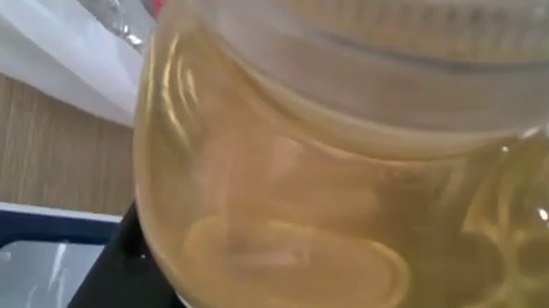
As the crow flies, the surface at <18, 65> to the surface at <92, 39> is 5 centimeters.
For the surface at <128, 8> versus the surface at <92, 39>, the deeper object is the surface at <128, 8>.
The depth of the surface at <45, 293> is 20 centimeters.
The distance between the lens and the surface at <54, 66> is 23 centimeters.
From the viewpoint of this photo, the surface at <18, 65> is 23 centimeters away.
